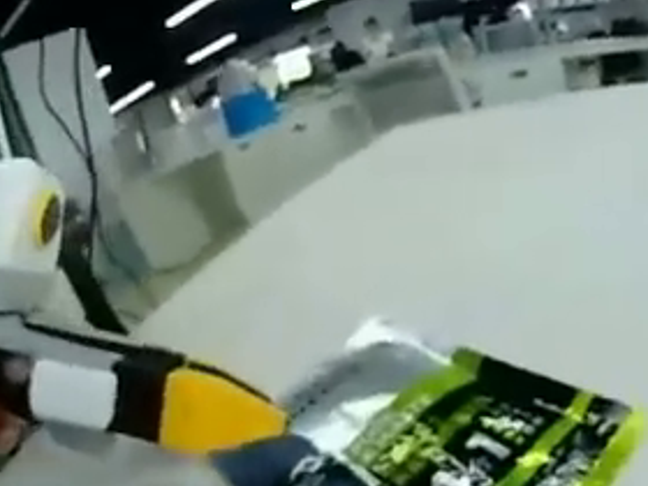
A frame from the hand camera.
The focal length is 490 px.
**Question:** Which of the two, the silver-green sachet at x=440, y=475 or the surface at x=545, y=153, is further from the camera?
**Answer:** the surface at x=545, y=153

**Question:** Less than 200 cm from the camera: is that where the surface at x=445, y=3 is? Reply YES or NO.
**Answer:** NO

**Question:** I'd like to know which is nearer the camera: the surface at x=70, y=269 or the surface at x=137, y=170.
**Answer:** the surface at x=70, y=269

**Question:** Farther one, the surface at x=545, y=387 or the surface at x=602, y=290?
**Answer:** the surface at x=602, y=290

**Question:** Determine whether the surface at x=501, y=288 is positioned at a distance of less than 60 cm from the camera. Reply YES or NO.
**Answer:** YES

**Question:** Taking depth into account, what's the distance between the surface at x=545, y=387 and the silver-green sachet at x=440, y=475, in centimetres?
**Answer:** 5.6 cm

